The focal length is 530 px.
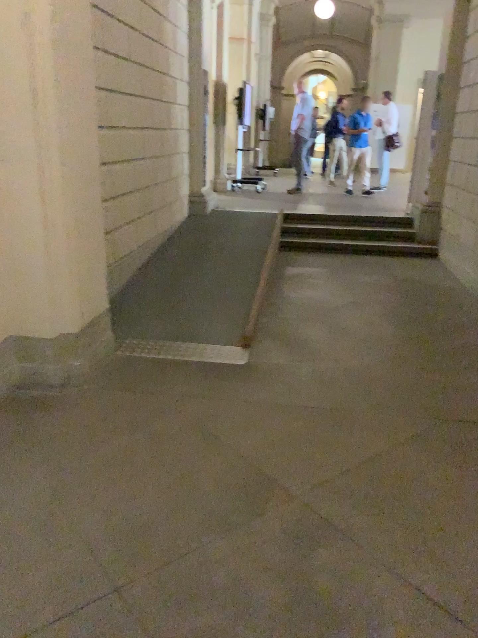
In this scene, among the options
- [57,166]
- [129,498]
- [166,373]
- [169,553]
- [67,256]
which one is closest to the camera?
[169,553]

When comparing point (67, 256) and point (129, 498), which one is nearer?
point (129, 498)

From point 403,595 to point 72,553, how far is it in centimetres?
119

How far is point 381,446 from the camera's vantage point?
268 cm

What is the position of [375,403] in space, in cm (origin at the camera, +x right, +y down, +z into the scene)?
(81, 54, 310)

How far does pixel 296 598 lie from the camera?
5.87 feet

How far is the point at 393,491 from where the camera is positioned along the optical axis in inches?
92.0

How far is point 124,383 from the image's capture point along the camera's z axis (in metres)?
3.24

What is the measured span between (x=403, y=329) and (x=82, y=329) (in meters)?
2.50

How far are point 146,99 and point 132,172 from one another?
0.83 meters

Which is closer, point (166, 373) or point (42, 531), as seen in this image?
point (42, 531)

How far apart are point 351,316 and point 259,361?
4.08 ft

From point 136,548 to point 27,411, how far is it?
124 centimetres

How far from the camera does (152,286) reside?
478 centimetres

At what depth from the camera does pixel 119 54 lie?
426 cm

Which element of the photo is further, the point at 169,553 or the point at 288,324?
the point at 288,324

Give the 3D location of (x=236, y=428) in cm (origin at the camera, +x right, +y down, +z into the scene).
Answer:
(-1, 62, 280)

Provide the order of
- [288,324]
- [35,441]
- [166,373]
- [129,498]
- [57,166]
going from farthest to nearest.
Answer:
[288,324]
[166,373]
[57,166]
[35,441]
[129,498]

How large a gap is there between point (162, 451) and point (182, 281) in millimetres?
2526

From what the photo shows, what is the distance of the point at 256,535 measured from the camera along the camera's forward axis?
2.06m

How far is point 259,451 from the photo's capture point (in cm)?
261

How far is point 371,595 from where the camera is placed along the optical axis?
181cm

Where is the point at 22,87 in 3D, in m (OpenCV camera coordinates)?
(-1.08, -1.12, 2.66)
